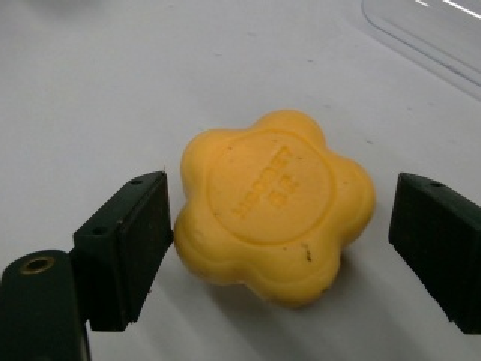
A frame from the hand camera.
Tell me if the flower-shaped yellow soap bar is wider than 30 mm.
Yes.

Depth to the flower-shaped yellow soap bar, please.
94 mm.

